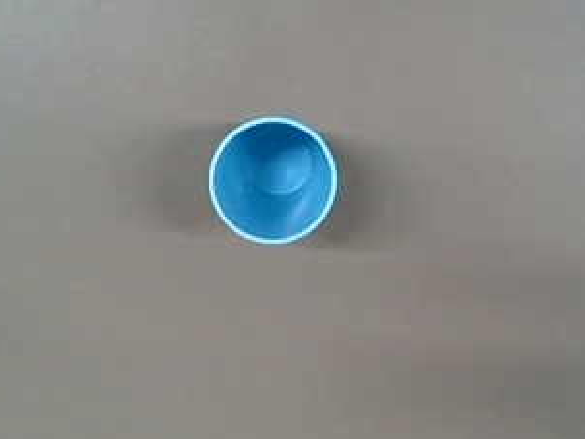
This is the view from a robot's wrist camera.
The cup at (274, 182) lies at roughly 0.564 m from the camera.
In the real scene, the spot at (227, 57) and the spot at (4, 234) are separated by 0.217 m, point to point.
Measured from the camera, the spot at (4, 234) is 0.576 m away.
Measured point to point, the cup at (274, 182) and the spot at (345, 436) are 0.212 m apart.
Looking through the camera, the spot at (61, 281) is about 0.582 m away.
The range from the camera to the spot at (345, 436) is 0.600 m.
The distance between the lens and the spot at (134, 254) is 0.577 m.
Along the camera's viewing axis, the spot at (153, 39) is 0.547 m out.
